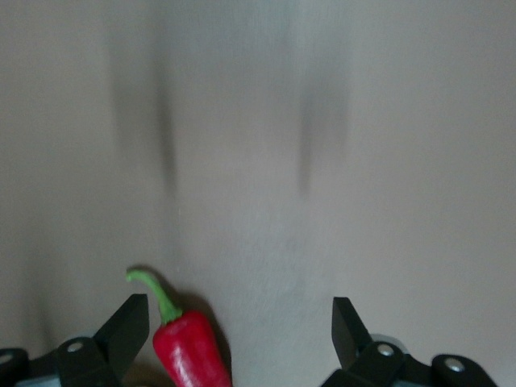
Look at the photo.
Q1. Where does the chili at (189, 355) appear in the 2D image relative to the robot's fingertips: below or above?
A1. below

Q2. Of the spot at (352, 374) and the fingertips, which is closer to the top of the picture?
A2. the fingertips

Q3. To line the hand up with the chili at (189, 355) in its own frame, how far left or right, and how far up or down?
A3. 4.1 centimeters left and 5.9 centimeters down

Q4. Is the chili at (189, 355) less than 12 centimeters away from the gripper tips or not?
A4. yes

